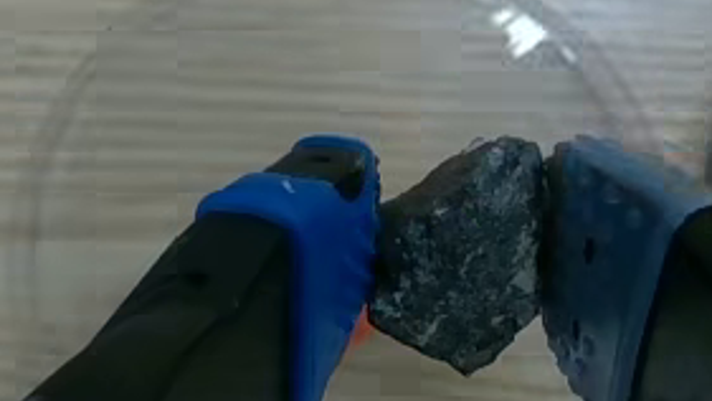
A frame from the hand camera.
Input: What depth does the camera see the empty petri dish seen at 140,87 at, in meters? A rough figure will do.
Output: It's about 0.15 m away.
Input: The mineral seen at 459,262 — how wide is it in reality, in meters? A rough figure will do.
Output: I'd put it at 0.02 m.
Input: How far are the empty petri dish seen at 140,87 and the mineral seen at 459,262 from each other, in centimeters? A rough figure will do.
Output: Best guess: 6 cm.
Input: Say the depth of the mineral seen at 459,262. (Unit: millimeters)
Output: It's roughly 139 mm from the lens.
